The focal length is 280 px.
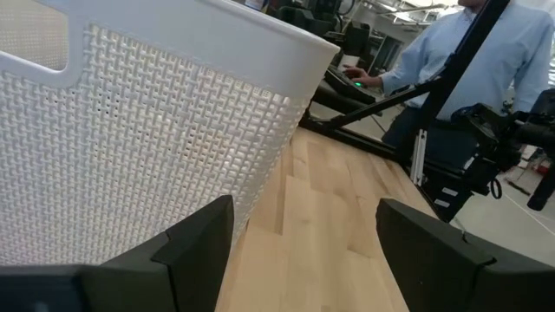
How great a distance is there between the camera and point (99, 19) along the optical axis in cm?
11.3

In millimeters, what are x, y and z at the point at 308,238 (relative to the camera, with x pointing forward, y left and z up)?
(280, -28, -80)

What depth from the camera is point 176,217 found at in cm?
17.5

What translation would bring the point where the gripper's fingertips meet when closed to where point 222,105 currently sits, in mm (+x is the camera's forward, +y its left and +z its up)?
(23, 37, 44)

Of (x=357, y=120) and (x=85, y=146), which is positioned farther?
(x=357, y=120)

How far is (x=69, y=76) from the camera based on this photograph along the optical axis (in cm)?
12.7

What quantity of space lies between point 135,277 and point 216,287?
0.148 ft

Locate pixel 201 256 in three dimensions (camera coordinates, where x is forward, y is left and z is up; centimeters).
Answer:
(7.3, 2.1, -2.6)

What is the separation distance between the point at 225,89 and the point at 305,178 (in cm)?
25.3

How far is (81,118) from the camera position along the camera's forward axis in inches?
5.48

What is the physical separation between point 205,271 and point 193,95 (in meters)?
0.084

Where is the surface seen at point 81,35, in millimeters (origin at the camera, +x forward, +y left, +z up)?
(117, 83, 52)

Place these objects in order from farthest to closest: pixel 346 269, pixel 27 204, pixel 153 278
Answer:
pixel 346 269
pixel 27 204
pixel 153 278

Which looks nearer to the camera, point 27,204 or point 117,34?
point 117,34

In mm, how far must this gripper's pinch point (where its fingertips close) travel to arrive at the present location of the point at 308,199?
226

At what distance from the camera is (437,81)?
63.8 centimetres

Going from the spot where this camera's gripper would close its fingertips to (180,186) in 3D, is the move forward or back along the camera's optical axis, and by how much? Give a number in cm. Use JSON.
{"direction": "forward", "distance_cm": 5.2}

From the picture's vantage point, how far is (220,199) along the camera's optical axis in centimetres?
10.2

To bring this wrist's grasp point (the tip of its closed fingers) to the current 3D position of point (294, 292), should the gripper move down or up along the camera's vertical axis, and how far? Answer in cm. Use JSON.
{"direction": "down", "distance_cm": 8.9}

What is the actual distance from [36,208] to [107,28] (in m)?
0.131

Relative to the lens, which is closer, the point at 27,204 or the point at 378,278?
the point at 27,204

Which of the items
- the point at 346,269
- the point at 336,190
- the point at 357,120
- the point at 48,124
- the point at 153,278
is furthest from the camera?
the point at 357,120

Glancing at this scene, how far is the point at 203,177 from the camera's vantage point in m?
0.156

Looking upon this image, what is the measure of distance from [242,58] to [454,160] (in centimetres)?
81.9

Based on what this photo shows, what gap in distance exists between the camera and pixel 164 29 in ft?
0.377

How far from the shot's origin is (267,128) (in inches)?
5.47

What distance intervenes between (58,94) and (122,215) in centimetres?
8.0
